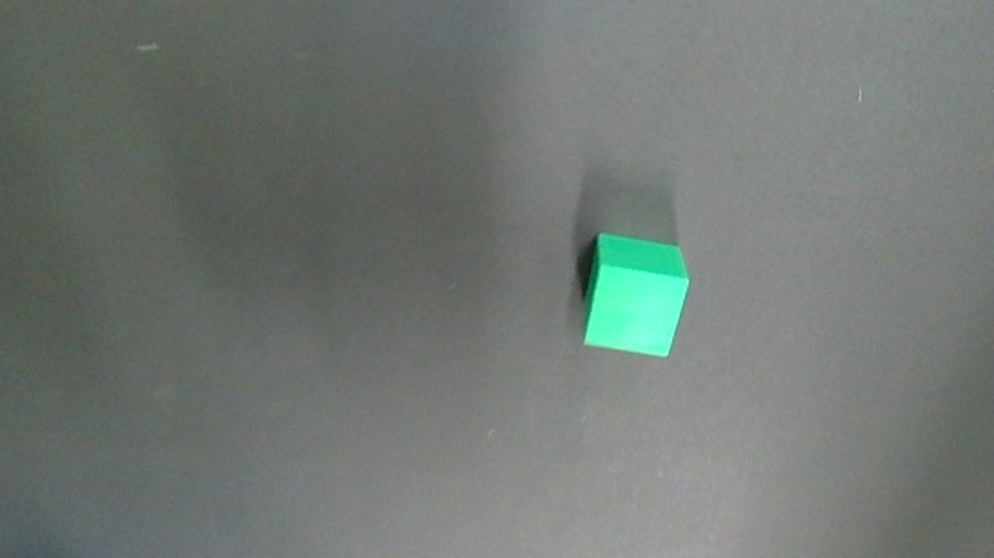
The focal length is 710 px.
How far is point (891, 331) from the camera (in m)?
0.31
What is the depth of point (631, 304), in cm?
27.0
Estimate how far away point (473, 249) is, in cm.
29.6
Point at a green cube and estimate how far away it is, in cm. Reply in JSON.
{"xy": [638, 280], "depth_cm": 26.5}
